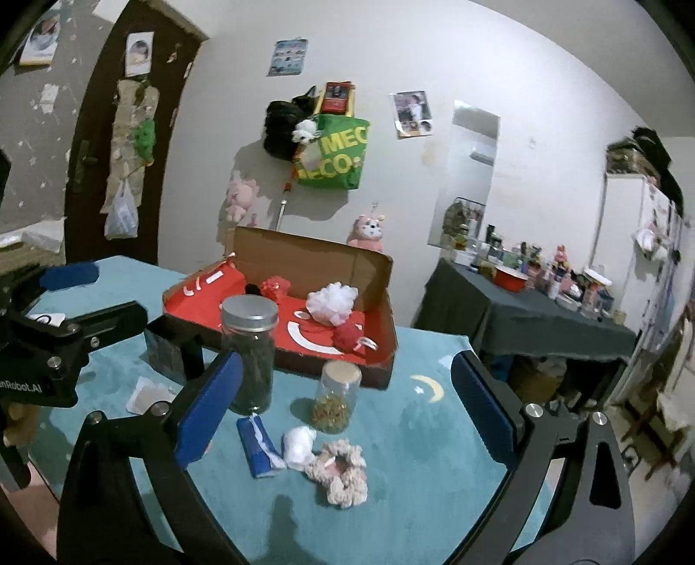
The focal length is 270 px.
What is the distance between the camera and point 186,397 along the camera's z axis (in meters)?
0.070

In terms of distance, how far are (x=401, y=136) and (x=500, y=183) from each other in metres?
0.635

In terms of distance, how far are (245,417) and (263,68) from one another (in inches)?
69.62

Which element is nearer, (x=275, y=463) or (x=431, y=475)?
(x=275, y=463)

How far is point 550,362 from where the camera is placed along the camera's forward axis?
100.9 cm

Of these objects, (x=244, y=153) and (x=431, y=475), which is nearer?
(x=431, y=475)

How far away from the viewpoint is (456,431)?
28.3 centimetres

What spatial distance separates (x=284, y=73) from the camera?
1.218 m

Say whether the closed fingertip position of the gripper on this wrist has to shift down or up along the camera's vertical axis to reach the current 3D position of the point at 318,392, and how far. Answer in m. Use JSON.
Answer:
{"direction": "down", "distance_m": 0.085}

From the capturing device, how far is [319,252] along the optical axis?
0.568 meters

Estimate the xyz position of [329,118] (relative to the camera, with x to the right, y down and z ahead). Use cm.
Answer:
(-7.8, -75.8, 112.2)

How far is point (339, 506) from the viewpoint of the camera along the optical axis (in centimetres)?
17.2

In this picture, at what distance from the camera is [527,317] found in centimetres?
79.8

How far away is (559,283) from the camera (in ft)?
3.419

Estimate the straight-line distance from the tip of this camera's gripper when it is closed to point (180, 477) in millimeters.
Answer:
98

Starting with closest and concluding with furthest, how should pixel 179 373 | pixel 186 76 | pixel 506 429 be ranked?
pixel 506 429, pixel 179 373, pixel 186 76

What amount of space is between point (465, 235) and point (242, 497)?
1526 mm

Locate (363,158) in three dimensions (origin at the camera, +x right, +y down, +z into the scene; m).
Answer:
(0.086, -0.567, 1.199)

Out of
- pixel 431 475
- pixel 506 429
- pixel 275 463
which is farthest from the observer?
pixel 431 475

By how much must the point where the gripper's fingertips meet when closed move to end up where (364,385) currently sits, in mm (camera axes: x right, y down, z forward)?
(25, 115, 225)

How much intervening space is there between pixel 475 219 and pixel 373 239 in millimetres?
608

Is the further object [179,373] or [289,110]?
[289,110]

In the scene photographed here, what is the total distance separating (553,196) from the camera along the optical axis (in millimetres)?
1274

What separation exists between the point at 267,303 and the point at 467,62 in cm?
177.8

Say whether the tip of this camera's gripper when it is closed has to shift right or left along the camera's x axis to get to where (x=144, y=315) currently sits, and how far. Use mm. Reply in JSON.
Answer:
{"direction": "left", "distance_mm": 108}

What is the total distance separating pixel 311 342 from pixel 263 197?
4.013ft

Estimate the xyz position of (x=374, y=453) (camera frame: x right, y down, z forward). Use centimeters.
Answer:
(3.1, 18.8, 24.2)
